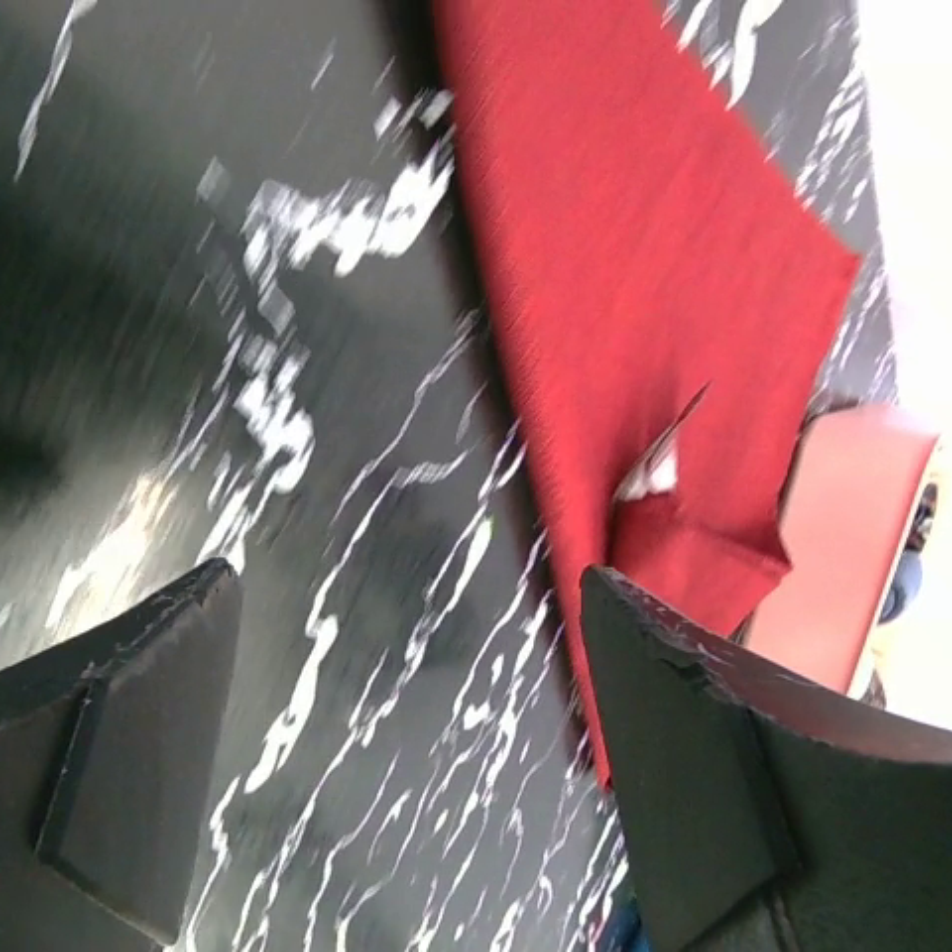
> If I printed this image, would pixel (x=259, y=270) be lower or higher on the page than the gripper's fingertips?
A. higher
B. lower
A.
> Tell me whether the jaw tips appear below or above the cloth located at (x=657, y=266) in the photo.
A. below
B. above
A.
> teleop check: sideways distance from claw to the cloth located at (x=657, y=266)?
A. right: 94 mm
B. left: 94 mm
A.
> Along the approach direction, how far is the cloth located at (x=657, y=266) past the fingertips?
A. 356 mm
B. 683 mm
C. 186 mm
C.
